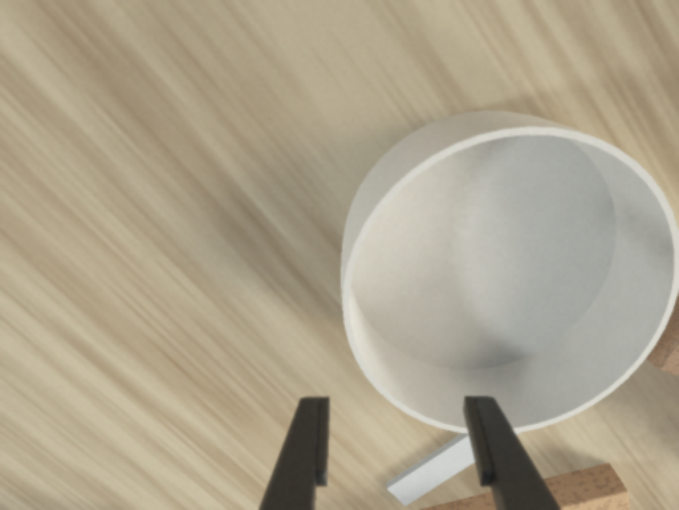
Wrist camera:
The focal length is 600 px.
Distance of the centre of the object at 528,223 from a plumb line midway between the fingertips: 0.04 m
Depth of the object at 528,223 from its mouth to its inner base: 0.03 m
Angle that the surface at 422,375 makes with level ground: 86°
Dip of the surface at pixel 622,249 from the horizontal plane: 85°
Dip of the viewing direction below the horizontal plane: 67°
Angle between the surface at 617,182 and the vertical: 4°
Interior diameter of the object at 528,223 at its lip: 0.10 m
